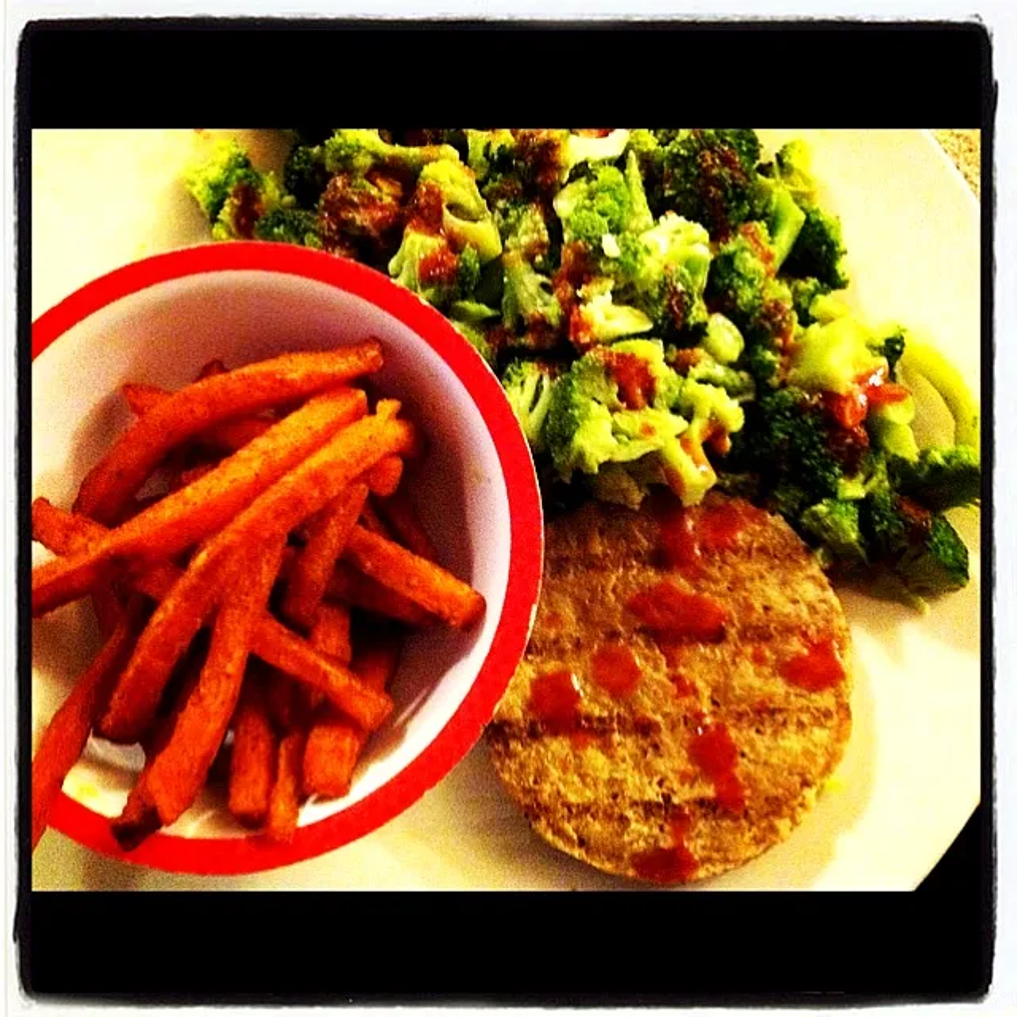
At what distance from the camera does the white bowl appear?
A: 350 mm B: 183 mm
=> A
Find the distance between the white plate @ (890, 639) and the single sweet potato fry @ (264, 634).
A: 163 mm B: 89 mm
=> A
Report the point-to-point distance between the pile of fries @ (242, 590) and the broccoli floret @ (625, 421).
A: 66 mm B: 43 mm C: 102 mm
=> C
Estimate depth: the point at (356, 795).
A: 173 mm B: 322 mm
=> B
What distance is there between the white bowl @ (447, 496) and the veggie burger patty @ (676, 688)?
A: 74 mm B: 150 mm
=> A
Is the single sweet potato fry @ (264, 634) or is the veggie burger patty the farther one from the camera?
A: the veggie burger patty B: the single sweet potato fry
=> A
What distance separates the broccoli floret @ (625, 421) from the camera?
A: 360 mm B: 248 mm
=> A
Estimate how far the point at (445, 742) lies from the point at (356, 795) in the physical scene.
=> 22 mm
